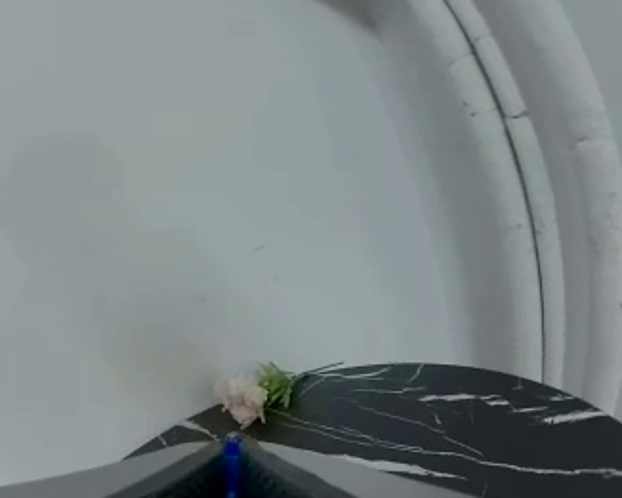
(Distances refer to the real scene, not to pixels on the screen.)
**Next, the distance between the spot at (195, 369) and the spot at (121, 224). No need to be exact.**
Roughly 14 inches.

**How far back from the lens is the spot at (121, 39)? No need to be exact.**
Looks like 21 inches.

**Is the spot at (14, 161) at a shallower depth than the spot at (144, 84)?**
yes

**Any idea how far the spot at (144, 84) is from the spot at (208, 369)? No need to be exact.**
Somewhere around 26 inches.

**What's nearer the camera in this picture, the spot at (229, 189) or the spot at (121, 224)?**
Closer: the spot at (121, 224)

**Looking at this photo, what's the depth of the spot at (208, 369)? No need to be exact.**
About 22 inches from the camera.

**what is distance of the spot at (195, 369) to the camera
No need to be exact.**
Approximately 21 inches.

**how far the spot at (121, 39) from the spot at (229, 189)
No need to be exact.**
Best guess: 19 inches.

